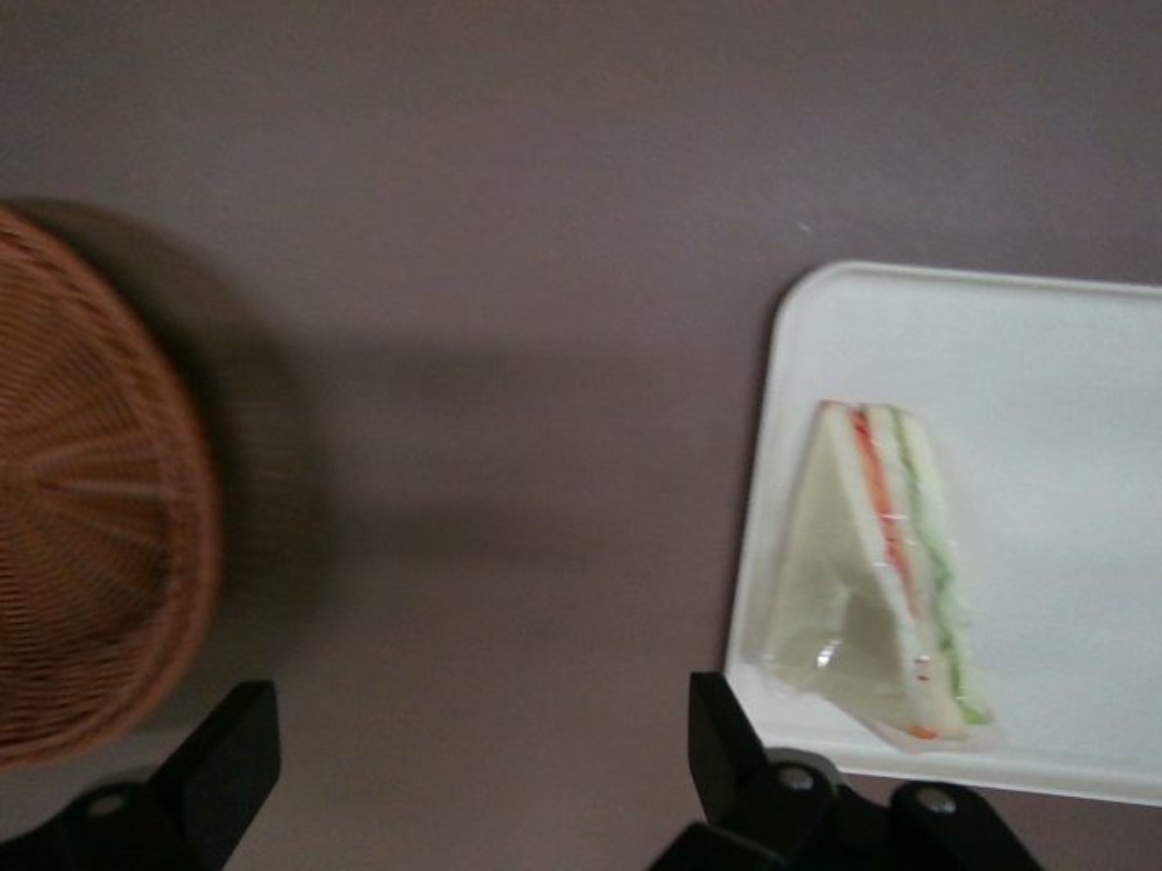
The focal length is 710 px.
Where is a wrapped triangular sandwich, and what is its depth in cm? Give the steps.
Location: (885, 574)
Edges: (815, 419), (885, 740)
Apparent size = √((885 - 815)² + (740 - 419)²) = 329 px
True size ≈ 15.3 cm
Distance from the camera = focal length × true size / apparent size = 710 × 15.3 / 329 = 33.0 cm
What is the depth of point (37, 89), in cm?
33.5
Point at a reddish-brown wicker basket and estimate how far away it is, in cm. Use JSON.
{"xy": [89, 510], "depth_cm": 36.7}
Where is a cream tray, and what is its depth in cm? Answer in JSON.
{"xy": [1064, 380], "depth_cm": 33.2}
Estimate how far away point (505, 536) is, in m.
0.37
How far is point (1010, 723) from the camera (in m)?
0.37
